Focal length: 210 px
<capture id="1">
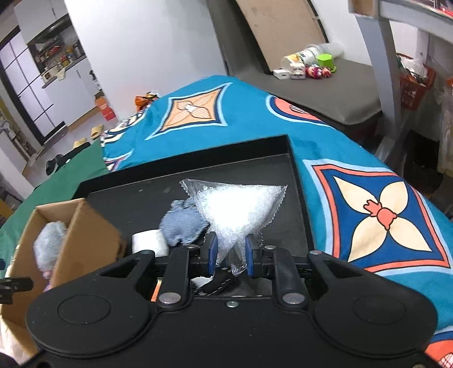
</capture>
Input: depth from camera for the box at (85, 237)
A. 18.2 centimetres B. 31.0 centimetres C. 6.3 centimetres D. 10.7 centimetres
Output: A. 18.2 centimetres
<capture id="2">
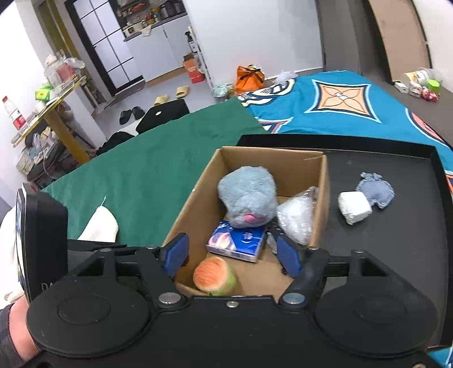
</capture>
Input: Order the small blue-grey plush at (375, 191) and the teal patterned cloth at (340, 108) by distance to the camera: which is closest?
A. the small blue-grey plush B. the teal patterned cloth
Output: A. the small blue-grey plush
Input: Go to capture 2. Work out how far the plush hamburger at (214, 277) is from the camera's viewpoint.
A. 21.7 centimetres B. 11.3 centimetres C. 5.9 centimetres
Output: A. 21.7 centimetres
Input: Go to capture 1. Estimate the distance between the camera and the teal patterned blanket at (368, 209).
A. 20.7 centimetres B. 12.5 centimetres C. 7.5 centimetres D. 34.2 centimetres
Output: A. 20.7 centimetres
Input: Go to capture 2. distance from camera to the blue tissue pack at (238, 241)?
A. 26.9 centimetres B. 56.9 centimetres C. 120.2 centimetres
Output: A. 26.9 centimetres
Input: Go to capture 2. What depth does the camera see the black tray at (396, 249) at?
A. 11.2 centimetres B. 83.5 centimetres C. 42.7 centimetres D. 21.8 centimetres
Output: D. 21.8 centimetres
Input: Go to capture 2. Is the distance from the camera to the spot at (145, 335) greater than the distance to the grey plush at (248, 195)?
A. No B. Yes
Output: A. No
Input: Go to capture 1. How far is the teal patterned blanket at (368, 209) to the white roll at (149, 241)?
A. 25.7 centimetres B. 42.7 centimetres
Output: A. 25.7 centimetres
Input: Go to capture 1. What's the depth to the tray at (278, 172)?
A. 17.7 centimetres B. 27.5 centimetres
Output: B. 27.5 centimetres
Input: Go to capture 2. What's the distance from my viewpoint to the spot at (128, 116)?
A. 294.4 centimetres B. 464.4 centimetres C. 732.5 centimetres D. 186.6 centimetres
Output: D. 186.6 centimetres
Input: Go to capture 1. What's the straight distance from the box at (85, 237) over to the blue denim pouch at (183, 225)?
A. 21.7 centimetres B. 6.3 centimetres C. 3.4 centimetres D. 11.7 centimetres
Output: D. 11.7 centimetres
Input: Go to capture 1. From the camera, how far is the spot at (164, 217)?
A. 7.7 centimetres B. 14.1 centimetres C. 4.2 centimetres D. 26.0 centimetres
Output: D. 26.0 centimetres
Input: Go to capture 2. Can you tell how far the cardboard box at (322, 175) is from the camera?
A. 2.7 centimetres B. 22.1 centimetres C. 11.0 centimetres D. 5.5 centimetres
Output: B. 22.1 centimetres
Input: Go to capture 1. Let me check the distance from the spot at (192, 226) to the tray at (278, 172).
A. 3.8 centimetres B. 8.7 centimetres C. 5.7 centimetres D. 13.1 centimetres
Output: D. 13.1 centimetres
